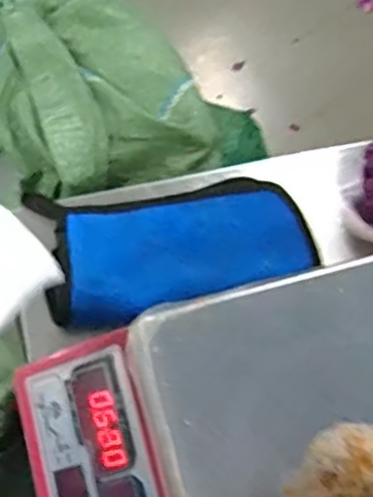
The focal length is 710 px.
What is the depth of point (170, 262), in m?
0.53
